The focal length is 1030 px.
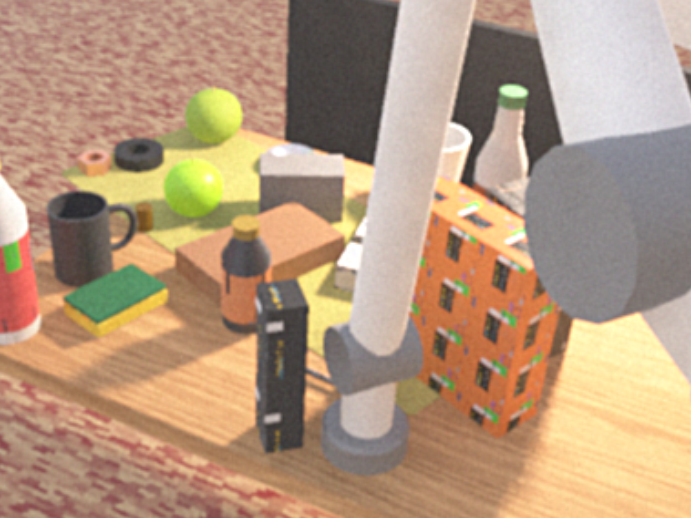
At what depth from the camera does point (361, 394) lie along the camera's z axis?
952 millimetres

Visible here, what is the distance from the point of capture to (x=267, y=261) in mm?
1117

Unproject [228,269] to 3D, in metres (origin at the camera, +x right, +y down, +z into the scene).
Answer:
(-0.126, 0.011, 1.113)

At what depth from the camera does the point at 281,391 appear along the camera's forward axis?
3.163ft

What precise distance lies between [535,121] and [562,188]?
48.90 inches

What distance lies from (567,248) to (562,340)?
2.591ft

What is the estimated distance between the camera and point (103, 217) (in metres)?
1.184

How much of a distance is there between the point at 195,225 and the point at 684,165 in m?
1.029

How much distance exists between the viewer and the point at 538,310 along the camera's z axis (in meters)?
0.969

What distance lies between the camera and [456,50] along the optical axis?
728 mm

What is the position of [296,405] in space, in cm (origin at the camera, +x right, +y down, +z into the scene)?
(-4.7, 14.0, 98.0)

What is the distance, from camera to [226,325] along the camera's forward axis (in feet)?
3.803

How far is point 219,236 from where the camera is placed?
4.122 feet

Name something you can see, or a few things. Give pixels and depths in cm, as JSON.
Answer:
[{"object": "sponge", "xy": [115, 300], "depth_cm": 115.6}, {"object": "box", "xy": [287, 239], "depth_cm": 125.8}]

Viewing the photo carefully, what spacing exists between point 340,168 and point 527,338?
445 millimetres
